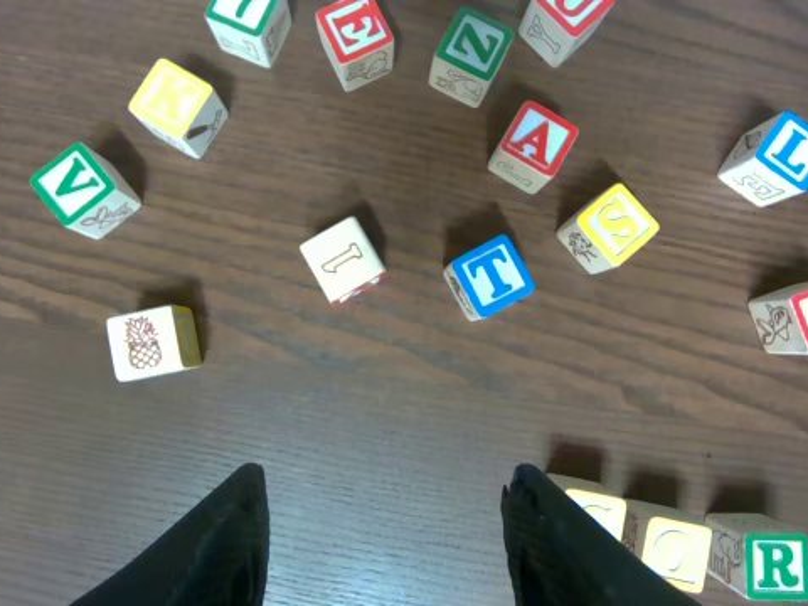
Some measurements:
Estimate the straight-line distance from the gripper tips to the yellow block located at column 170, row 98. In millimeters, please.
Answer: 230 mm
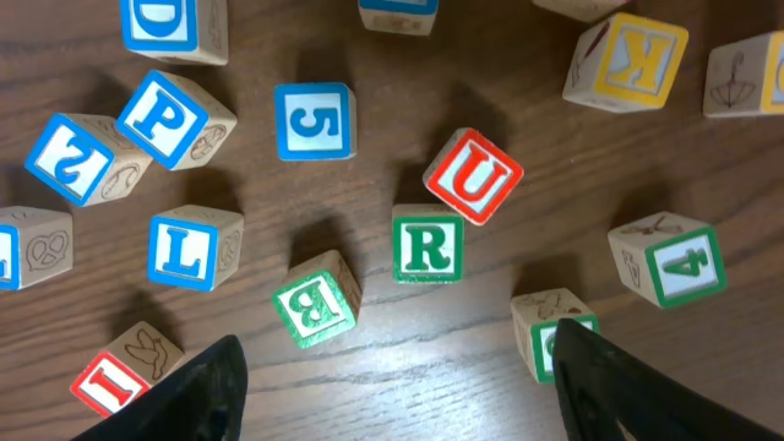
Estimate the straight-line distance from the gripper tips to the red-edged block located at column 472, row 175. In millimeters, please.
Answer: 93 mm
